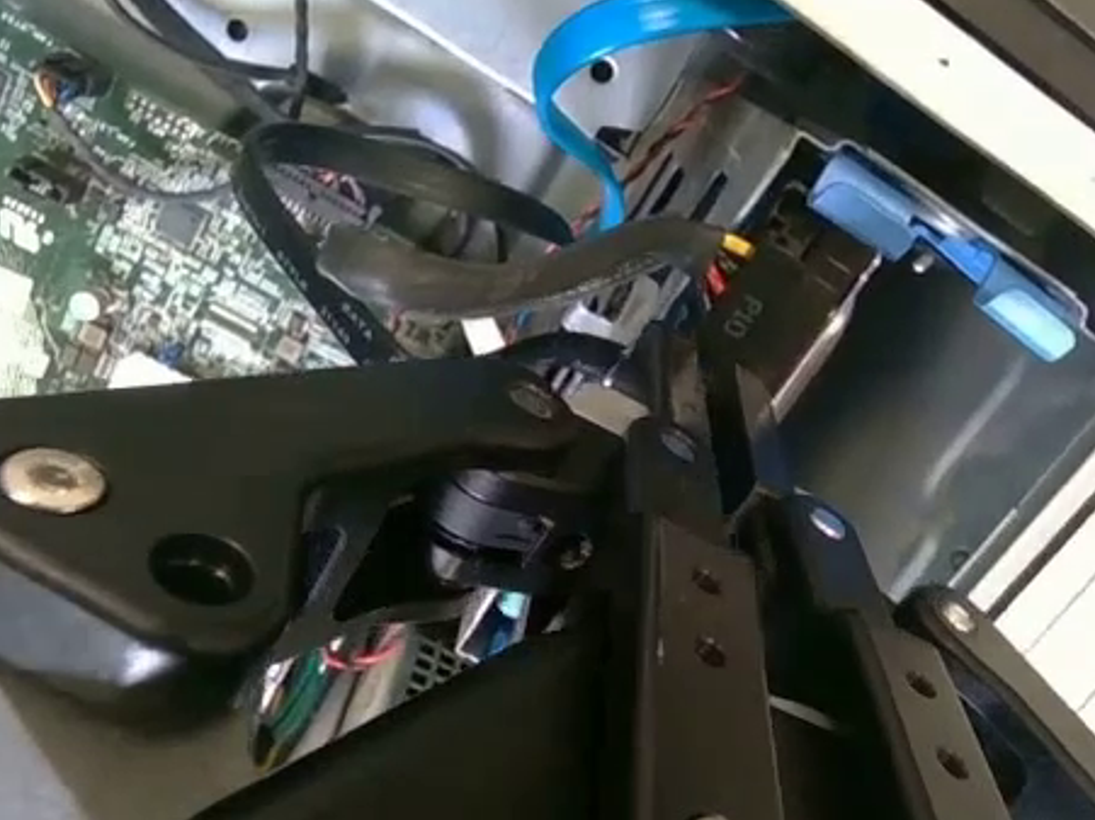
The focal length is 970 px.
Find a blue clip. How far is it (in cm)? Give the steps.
Position in the image: (887, 212)
Edge pixels: (824, 172), (1076, 336)
Span in the image = √((1076 - 824)² + (336 - 172)²) = 301 px
True span ≈ 4.7 cm
Distance = focal length · true span / span in the image = 970 · 4.7 / 301 = 15.1 cm
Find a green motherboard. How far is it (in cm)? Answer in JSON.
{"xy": [30, 280], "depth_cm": 28.2}
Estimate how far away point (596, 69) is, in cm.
19.3
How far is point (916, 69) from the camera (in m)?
0.127
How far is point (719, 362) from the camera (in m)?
0.163
